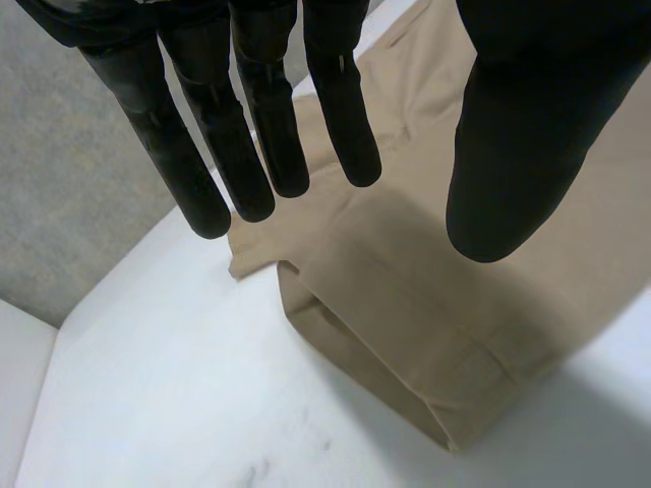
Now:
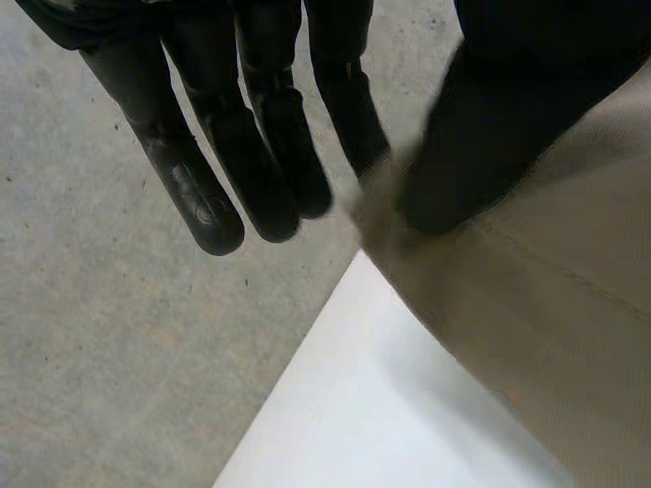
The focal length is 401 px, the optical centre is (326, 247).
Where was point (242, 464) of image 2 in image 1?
[134, 257]
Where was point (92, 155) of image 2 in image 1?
out of view
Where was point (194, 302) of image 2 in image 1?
[114, 141]
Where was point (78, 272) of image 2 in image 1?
[20, 92]
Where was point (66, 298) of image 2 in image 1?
[6, 109]
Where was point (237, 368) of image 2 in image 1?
[139, 197]
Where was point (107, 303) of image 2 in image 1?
[42, 123]
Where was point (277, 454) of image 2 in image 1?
[162, 246]
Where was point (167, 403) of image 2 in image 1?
[80, 209]
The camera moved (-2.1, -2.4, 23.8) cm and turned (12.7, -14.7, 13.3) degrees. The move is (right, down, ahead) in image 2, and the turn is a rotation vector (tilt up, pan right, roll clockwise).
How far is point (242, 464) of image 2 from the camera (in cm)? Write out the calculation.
In image 1: (134, 257)
Lens distortion: small
Corrected for the turn = (134, 257) rotated by (-12.7, 14.7, -13.3) degrees = (260, 374)
Shift in y = 374 − 464 = -90 px
Pixels from centre = 374 − 247 = 127 px
Depth = (focal length × move down − pixels from centre × move ahead) ÷ shift = (401 × (-2.4) − 127 × 23.8) ÷ (-90) = (-962.4 − 3022.6) ÷ (-90) = -3985 ÷ (-90) = 44.3 cm
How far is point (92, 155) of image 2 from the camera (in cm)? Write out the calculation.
In image 1: out of view, so can't triangulate
Depth by eye ≈ 44.3 cm
